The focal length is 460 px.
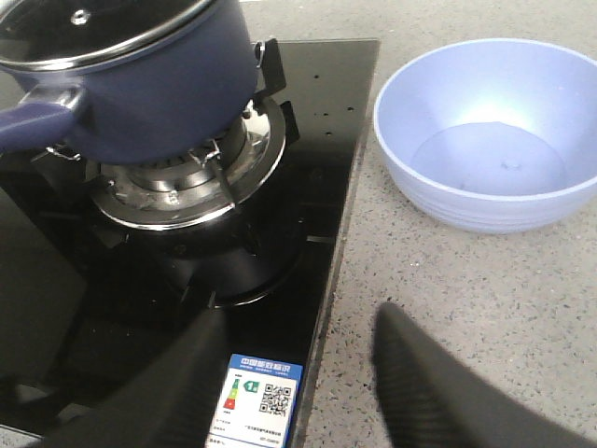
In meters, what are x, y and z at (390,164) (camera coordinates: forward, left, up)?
(0.279, -0.054, 0.030)

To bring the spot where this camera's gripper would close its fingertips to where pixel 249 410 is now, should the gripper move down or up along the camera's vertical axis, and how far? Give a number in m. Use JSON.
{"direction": "down", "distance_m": 0.080}

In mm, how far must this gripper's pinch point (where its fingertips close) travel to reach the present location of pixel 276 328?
179

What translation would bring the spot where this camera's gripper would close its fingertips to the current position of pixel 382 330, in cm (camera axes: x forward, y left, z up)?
(-0.5, -1.9, 0.3)

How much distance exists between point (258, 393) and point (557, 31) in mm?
423

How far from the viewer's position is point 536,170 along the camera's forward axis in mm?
326

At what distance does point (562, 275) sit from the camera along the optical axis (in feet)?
0.936

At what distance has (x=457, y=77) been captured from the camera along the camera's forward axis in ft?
1.087

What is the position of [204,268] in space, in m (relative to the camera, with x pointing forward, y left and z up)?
(0.329, 0.070, -0.039)

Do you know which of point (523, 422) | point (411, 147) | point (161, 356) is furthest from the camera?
point (411, 147)

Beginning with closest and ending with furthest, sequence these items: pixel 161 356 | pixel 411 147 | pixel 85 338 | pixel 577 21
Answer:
1. pixel 161 356
2. pixel 85 338
3. pixel 411 147
4. pixel 577 21

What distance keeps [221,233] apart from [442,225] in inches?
6.39

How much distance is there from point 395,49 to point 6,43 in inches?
13.33

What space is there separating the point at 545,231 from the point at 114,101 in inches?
11.27

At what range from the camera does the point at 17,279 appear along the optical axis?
354 mm

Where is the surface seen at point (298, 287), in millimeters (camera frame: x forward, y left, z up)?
(307, 3, -49)

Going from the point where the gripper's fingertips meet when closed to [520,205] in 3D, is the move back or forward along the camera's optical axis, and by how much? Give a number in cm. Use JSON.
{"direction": "forward", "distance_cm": 12.3}

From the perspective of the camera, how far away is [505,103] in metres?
0.339

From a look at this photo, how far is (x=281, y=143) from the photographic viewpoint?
1.279ft

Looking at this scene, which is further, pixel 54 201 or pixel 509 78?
pixel 54 201

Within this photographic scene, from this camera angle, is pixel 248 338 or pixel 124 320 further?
pixel 124 320

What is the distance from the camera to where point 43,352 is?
1.010ft

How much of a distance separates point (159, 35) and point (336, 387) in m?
0.222

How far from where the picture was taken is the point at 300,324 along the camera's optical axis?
290 millimetres

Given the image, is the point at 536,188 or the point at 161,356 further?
the point at 536,188

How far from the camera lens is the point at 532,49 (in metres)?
0.312

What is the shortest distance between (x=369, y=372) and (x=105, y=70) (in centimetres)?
22.9
